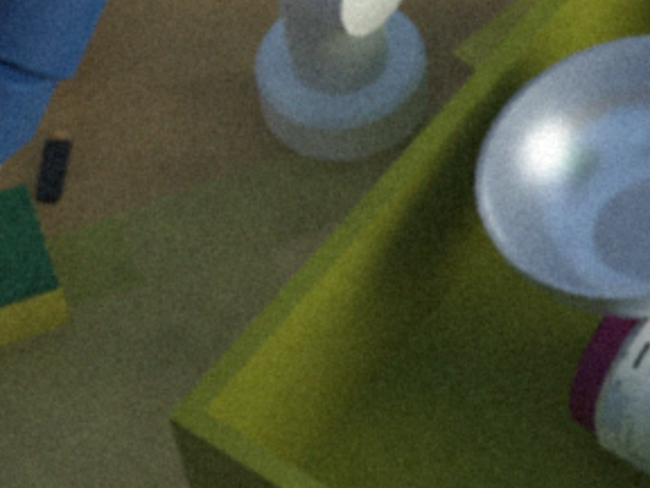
1. Camera distance of the point at (x=626, y=161)?
(A) 118 cm (B) 59 cm (C) 29 cm
A
2. What's the camera's distance to the point at (x=538, y=430)?
(A) 120 cm (B) 249 cm
A
3. Estimate the real-world distance between the point at (x=538, y=430) and the point at (x=626, y=161).
(A) 14 cm (B) 44 cm (C) 24 cm (D) 7 cm
A
4. The point at (x=303, y=330) is how far from the camera?
(A) 497 cm (B) 113 cm (C) 1043 cm (D) 237 cm
B
5. For the log: distance between the point at (x=303, y=330) and the point at (x=504, y=10)?
(A) 30 cm (B) 20 cm (C) 45 cm
A
6. Camera distance of the point at (x=504, y=10)?
(A) 135 cm (B) 69 cm
A
